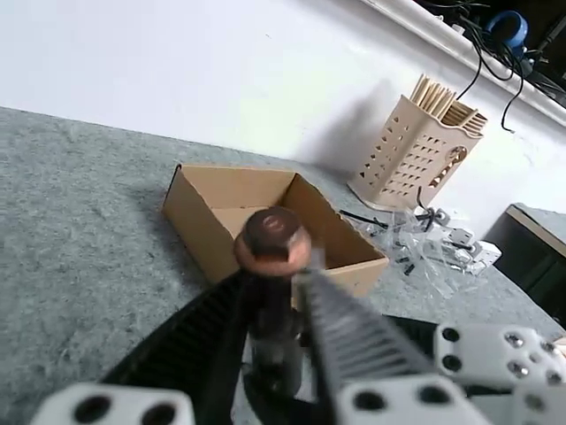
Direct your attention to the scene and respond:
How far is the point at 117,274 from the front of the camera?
28.0 centimetres

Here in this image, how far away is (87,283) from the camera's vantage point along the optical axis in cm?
26.3

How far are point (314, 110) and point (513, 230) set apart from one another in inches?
31.38

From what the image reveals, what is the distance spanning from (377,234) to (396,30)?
0.967 feet

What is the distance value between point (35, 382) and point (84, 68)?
1.039 feet

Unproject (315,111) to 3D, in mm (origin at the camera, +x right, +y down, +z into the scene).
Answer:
(47, -150, 587)

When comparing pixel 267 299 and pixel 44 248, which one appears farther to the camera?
pixel 44 248

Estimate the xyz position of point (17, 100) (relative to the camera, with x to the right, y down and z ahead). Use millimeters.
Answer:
(-261, -111, 392)

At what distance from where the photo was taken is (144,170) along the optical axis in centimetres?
40.8

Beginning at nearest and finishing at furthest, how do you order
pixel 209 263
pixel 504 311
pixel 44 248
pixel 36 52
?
pixel 44 248
pixel 209 263
pixel 36 52
pixel 504 311

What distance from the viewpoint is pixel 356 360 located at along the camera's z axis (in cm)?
8.8

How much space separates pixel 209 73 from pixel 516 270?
1.01 meters

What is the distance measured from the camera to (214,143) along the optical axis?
0.53 m

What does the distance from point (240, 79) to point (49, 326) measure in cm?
36.4

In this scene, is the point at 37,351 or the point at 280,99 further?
the point at 280,99

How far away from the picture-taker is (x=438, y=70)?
0.66 meters

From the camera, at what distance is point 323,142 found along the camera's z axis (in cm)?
63.5

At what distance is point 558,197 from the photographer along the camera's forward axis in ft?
3.91

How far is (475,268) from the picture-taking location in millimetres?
564

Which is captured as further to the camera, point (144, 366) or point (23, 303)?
point (23, 303)

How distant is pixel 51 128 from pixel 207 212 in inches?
8.05

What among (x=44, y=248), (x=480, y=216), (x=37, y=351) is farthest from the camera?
(x=480, y=216)

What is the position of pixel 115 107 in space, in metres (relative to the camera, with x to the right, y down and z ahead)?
(-0.185, -0.117, 0.443)
